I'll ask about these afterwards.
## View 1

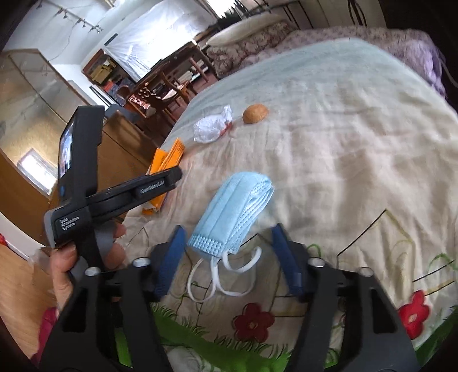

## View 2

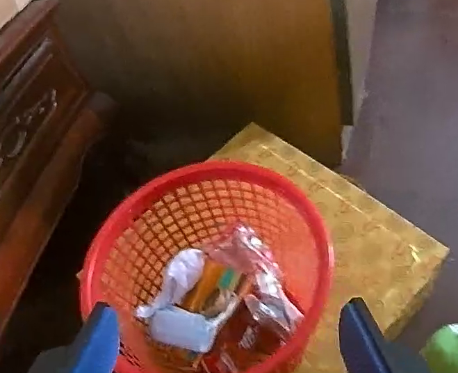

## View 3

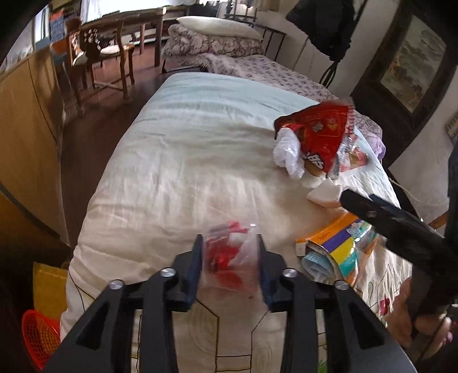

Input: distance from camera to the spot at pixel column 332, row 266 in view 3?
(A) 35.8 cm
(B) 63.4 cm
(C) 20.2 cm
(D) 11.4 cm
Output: D
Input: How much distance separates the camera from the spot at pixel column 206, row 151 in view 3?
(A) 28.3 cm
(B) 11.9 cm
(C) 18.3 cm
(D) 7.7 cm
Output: C
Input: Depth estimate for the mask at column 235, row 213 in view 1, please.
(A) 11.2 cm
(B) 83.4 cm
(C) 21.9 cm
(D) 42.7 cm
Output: A
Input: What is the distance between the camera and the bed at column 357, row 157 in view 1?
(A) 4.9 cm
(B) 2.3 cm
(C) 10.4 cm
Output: C
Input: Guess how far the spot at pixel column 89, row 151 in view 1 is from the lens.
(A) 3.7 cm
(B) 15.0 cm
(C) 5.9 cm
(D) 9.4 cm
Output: D
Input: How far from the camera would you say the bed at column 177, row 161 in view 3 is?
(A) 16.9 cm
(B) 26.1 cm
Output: A
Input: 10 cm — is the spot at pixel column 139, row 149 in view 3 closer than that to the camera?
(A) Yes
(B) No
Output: B
